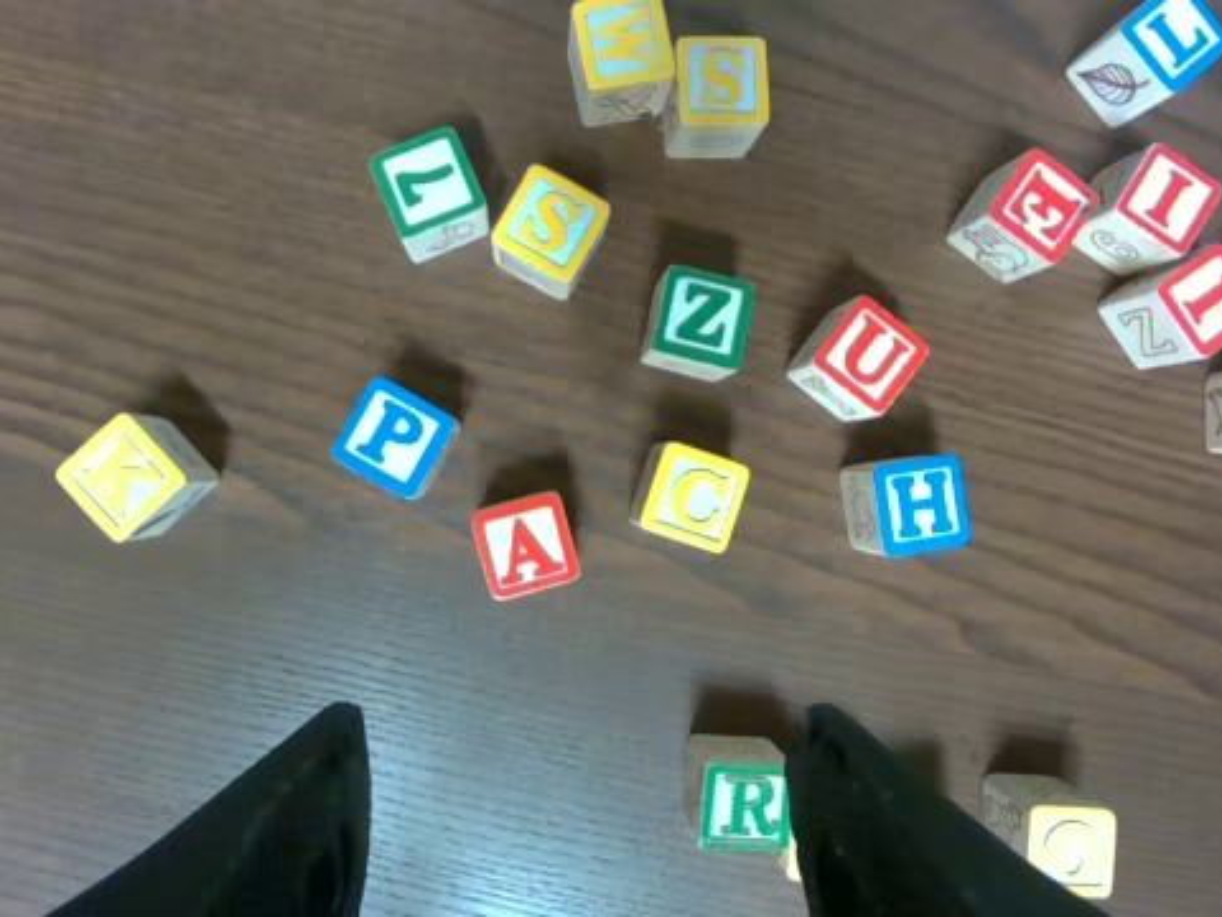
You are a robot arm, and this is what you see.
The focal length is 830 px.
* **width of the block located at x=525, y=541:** 3.1 centimeters
